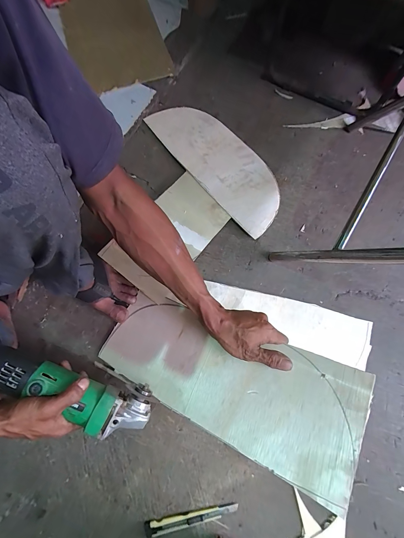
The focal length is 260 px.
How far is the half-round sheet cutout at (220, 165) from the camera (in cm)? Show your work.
Edges: (161, 110), (271, 225)
Physical size: about 37.7 cm
Apparent size = sqrt((271 - 161)^2 + (225 - 110)^2) = 159 px
Distance = focal length * physical size / apparent size = 260 * 37.7 / 159 = 61.6 cm
